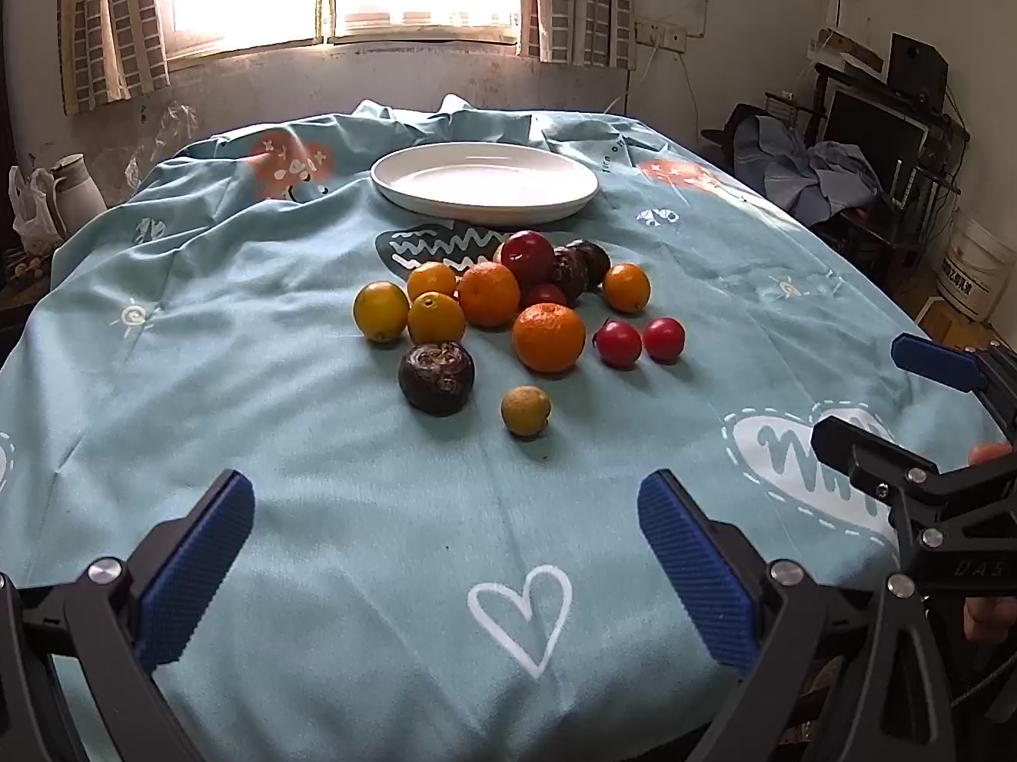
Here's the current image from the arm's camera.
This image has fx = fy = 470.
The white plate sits 54.5 cm from the camera.
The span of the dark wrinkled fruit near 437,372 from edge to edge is 4.2 cm.
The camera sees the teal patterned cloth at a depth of 16.2 cm.
